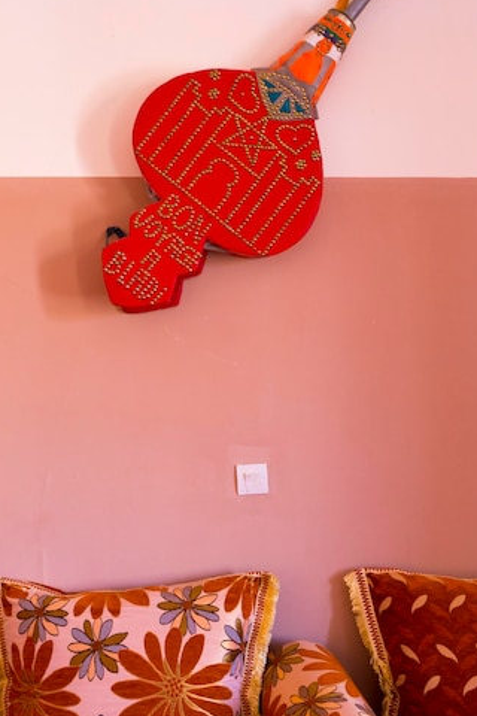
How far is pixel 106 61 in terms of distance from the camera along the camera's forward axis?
179 cm

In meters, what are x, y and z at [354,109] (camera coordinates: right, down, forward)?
(0.32, -0.68, 1.81)

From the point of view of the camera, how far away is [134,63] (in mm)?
1792

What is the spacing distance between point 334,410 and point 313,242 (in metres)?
0.47

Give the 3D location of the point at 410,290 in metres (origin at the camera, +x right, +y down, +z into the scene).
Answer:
(0.47, -0.19, 1.80)

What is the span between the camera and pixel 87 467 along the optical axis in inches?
68.3

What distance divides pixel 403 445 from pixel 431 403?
5.4 inches

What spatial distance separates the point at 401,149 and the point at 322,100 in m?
0.26

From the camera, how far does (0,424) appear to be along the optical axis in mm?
1735

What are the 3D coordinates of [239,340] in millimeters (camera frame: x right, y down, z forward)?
(2, -46, 1774)

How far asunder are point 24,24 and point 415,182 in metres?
1.14

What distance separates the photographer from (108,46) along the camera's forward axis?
5.88ft

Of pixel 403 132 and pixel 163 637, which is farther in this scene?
pixel 403 132

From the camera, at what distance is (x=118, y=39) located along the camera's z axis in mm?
1792

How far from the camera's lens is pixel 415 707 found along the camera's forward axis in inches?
60.5

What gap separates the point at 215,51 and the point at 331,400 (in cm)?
100

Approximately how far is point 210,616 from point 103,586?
33cm

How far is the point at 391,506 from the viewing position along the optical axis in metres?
1.75

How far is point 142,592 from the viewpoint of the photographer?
1.61 meters
